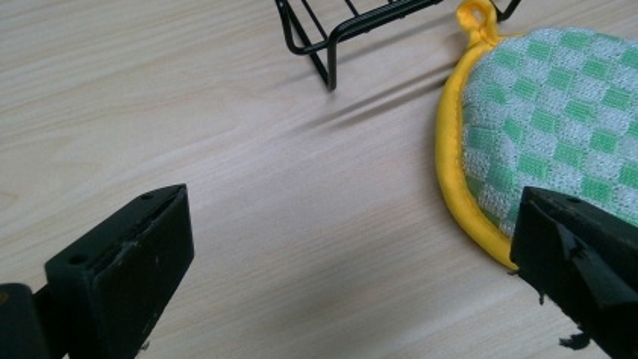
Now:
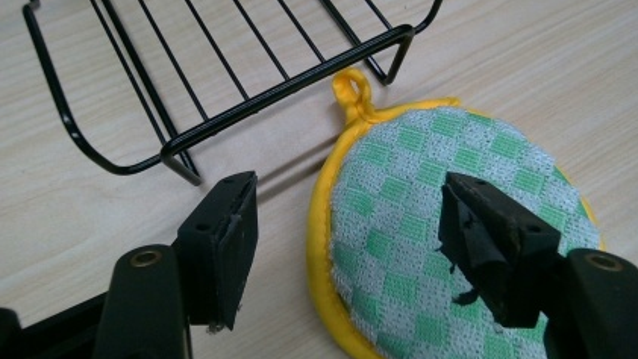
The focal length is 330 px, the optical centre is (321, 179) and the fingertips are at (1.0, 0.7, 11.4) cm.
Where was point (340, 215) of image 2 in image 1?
[477, 104]
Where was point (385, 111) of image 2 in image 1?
[506, 37]
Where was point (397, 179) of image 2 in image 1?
[528, 81]
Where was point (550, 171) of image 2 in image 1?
out of view
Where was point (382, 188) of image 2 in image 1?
[514, 87]
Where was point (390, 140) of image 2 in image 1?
[519, 50]
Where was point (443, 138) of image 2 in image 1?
[571, 51]
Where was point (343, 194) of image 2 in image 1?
[477, 89]
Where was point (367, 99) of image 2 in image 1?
[492, 23]
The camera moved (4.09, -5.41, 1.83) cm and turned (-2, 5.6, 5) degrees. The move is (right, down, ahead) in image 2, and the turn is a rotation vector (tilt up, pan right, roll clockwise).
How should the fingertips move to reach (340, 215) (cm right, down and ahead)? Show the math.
Same point in image 1: (477, 104)
Lens distortion: small
With the camera's turn undone = (477, 104) rotated by (2, -5.6, -5) degrees = (433, 83)
Disparity in y = 83 - 215 = -132 px
Pixels from centre = 83 - 179 = -96 px
Depth = (focal length * move down - pixels from centre * move ahead) / disparity = (330 * (-5.41) - (-96) * 1.83) / (-132) = (-1785.3 - (-175.68)) / (-132) = -1609.62 / (-132) = 12.2 cm
Right of the camera = (x - centre x) * depth / focal length = (340 - 321) * 12.2 / 330 = 0.7 cm
Down from the camera = (y - centre y) * depth / focal length = (215 - 179) * 12.2 / 330 = 1.3 cm
Offset = (right, down, depth) - fingertips = (0.7, 1.3, 12.2) - (1.0, 0.7, 11.4) = (-0.3, 0.6, 0.8) cm
Is that point where the fingertips would close? maybe
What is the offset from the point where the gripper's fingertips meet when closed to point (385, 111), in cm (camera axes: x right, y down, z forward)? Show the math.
Same point in image 1: (506, 37)
Lens distortion: small
With the camera's turn undone = (506, 37) rotated by (2, -5.6, -5) degrees = (455, 16)
Disparity in y = 16 - 111 = -95 px
Pixels from centre = 16 - 179 = -163 px
Depth = (focal length * move down - pixels from centre * move ahead) / disparity = (330 * (-5.41) - (-163) * 1.83) / (-95) = (-1785.3 - (-298.29)) / (-95) = -1487.01 / (-95) = 15.7 cm
Right of the camera = (x - centre x) * depth / focal length = (385 - 321) * 15.7 / 330 = 3.0 cm
Down from the camera = (y - centre y) * depth / focal length = (111 - 179) * 15.7 / 330 = -3.2 cm
Offset = (right, down, depth) - fingertips = (3.0, -3.2, 15.7) - (1.0, 0.7, 11.4) = (2.0, -3.9, 4.3) cm
Is that point where the fingertips would close? no
